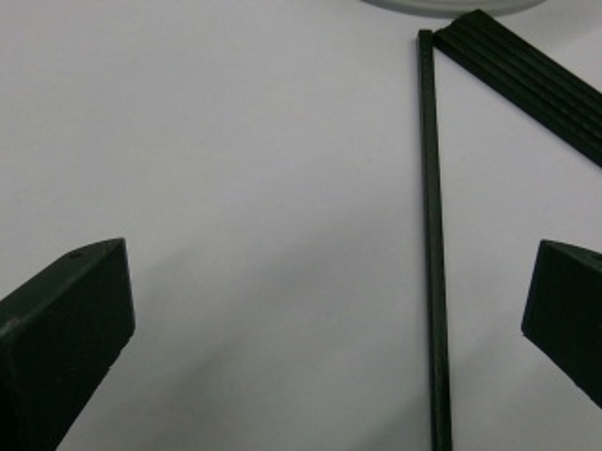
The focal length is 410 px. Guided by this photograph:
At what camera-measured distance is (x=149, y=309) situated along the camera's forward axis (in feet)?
0.402

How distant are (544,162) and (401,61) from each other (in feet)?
0.236

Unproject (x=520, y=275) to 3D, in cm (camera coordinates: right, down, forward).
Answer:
(7.0, 1.6, 13.1)

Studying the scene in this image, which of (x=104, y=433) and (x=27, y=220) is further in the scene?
(x=27, y=220)

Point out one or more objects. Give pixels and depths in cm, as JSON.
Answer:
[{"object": "strip", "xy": [570, 104], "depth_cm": 16.4}, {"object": "rod", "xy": [433, 282], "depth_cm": 12.7}]

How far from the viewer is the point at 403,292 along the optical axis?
0.127 metres

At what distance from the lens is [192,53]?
178 mm

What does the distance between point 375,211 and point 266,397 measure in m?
0.069

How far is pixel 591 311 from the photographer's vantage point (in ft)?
0.242

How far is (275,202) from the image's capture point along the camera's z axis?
0.142 metres

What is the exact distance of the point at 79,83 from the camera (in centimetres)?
16.8

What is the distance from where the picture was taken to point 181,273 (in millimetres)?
128

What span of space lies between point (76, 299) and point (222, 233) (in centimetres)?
7.1

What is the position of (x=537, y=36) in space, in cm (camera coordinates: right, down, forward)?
(10.9, -8.8, 19.0)

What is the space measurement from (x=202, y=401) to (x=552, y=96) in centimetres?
17.3

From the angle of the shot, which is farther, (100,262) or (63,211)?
(63,211)

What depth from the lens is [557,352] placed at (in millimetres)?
81

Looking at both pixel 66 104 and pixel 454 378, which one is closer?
pixel 454 378
